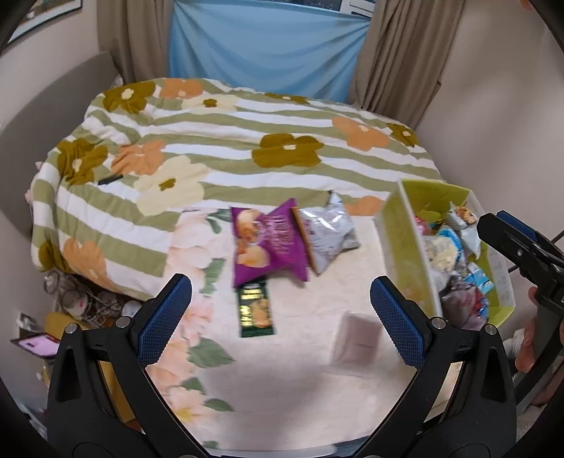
I'd like the distance from the camera to the box at (405, 243).
314 mm

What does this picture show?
A gripper with dark blue pads reaches over a flowery tabletop with a few packages and an open container full of wrapped items, with a bed in a flowered, striped cover behind it.

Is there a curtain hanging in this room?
Yes, there are curtains hanging at the back of the room.

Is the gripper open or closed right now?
The gripper is open, with a wide gap between its blue-padded fingers.

Taking 900 mm as the threshold, is point (384, 269) beyond it from the camera? (Y/N)
N

